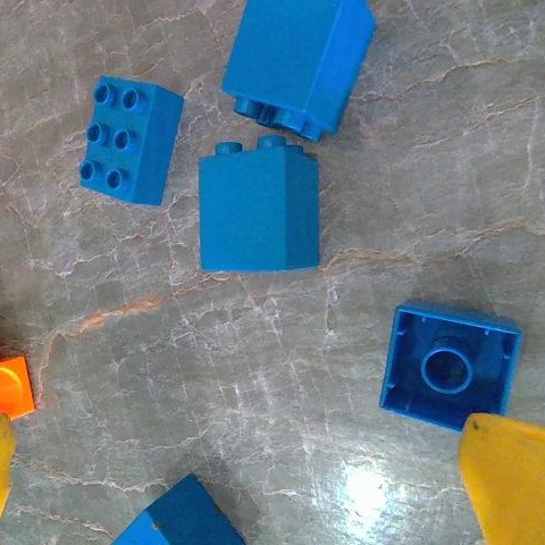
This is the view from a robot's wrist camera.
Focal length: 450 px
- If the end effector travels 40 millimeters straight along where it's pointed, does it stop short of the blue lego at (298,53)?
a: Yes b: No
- a
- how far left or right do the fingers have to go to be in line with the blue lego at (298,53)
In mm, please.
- right by 18 millimeters
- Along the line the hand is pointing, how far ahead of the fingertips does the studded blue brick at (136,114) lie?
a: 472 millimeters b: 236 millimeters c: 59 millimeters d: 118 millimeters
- d
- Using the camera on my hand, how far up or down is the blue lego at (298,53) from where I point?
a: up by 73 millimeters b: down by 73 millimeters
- a
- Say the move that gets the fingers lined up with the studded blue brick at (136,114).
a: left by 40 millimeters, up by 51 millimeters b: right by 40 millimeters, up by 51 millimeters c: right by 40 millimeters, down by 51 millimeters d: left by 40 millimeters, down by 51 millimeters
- a
